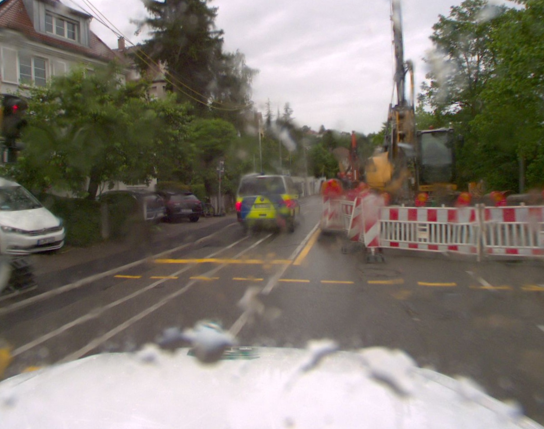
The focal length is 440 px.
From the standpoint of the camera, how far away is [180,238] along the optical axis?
13.2 meters

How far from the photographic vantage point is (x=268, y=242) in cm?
1206

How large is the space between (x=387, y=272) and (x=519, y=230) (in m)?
7.96

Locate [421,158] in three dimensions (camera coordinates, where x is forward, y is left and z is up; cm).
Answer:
(1368, -431, 171)

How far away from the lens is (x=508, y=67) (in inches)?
738

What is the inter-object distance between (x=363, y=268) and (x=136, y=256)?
4.93m

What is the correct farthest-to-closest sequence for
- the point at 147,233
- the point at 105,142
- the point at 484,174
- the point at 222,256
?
the point at 484,174 → the point at 147,233 → the point at 105,142 → the point at 222,256

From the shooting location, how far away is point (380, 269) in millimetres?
8437

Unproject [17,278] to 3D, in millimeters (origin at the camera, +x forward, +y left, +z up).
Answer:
(6244, 3879, -964)

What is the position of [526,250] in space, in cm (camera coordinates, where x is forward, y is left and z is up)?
(877, -454, -60)

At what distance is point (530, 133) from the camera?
2143cm

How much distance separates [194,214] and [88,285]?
1217 cm

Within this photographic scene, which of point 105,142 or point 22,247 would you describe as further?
point 105,142

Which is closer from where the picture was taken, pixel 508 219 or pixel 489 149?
pixel 508 219

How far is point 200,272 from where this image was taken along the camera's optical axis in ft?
26.8

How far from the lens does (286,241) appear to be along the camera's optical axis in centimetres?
1234

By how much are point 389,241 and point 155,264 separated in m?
5.13

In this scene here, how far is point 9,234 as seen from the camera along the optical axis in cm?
880

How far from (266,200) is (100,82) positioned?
608 cm

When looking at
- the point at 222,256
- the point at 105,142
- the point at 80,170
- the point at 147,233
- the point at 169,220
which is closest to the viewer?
the point at 222,256

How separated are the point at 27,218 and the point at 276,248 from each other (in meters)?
6.01

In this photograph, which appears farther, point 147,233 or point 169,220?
point 169,220

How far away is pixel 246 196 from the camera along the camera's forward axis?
1406 centimetres
